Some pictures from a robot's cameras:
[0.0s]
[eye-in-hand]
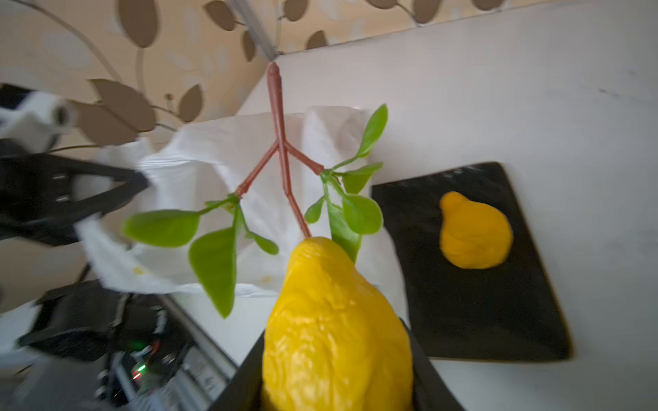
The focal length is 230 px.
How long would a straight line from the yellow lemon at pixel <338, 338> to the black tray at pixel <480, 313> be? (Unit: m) 0.244
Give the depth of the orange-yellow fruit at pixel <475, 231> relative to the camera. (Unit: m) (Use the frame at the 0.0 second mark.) 0.235
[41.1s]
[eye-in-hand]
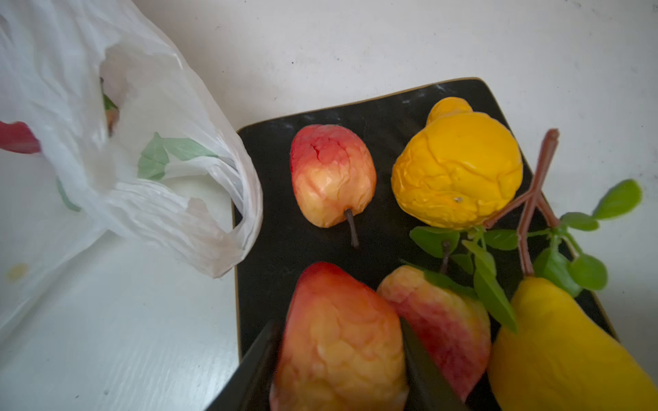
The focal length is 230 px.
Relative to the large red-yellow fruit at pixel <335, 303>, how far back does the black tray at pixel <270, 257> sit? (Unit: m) 0.075
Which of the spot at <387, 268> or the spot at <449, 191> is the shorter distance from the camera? spot at <449, 191>
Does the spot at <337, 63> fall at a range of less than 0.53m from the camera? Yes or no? yes
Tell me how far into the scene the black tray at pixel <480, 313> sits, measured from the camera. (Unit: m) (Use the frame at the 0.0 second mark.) 0.238
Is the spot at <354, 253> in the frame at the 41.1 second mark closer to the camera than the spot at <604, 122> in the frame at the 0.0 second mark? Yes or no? yes
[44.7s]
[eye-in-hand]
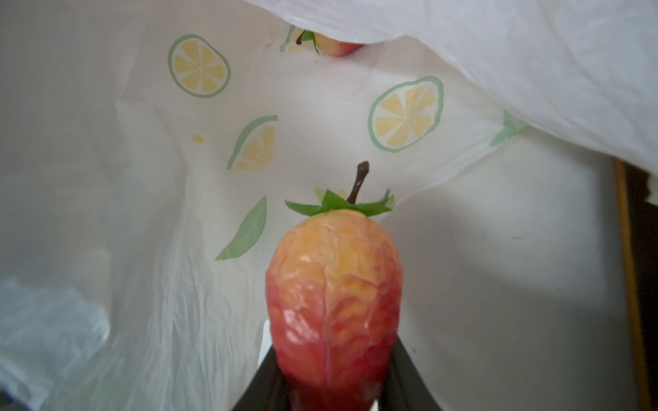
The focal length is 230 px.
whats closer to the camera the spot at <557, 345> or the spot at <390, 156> spot at <557, 345>
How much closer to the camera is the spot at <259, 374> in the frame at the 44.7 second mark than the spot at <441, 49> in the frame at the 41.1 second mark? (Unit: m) 0.161
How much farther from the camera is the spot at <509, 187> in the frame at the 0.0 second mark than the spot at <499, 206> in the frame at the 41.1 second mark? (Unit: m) 0.160
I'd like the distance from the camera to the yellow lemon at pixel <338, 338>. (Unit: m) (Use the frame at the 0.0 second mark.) 0.061
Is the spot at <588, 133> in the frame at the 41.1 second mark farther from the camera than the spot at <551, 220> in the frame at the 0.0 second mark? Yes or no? no
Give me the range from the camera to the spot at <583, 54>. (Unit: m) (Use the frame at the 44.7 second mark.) 0.061
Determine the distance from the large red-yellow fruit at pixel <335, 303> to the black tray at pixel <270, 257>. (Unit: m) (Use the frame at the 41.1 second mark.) 0.086
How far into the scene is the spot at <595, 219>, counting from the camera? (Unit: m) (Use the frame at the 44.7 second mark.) 0.130
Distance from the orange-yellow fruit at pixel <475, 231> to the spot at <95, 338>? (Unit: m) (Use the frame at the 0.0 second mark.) 0.520
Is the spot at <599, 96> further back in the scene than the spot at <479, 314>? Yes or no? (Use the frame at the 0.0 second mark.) yes
